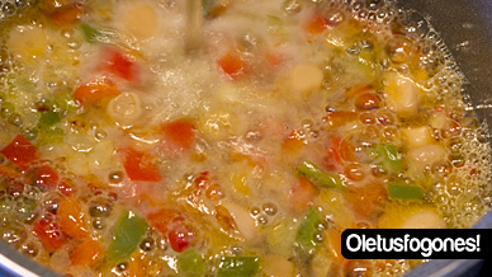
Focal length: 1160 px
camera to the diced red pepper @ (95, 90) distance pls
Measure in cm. 40.0 cm.
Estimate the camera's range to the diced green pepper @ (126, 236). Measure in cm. About 36.1 cm from the camera.
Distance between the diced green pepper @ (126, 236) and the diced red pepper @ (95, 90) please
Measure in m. About 0.061 m apart.
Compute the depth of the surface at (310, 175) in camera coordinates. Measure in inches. Somewhere near 15.0 in.
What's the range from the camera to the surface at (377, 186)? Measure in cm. That's 38.2 cm.
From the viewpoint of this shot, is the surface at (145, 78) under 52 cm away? yes
